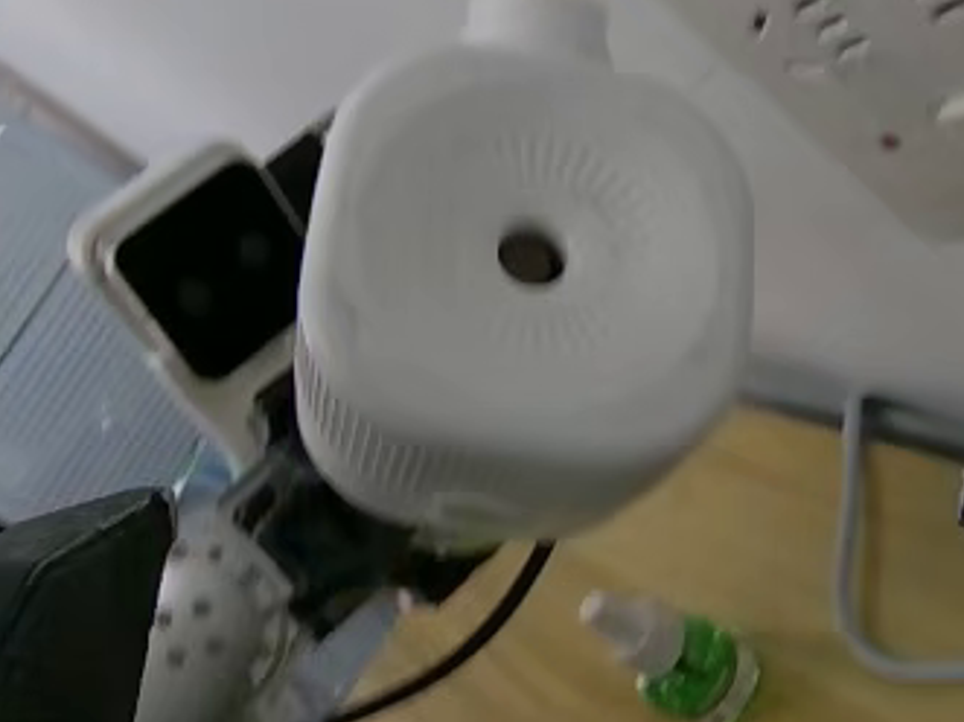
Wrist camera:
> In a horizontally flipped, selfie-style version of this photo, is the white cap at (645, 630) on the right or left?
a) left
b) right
a)
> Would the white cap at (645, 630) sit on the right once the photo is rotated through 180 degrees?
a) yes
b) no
b)
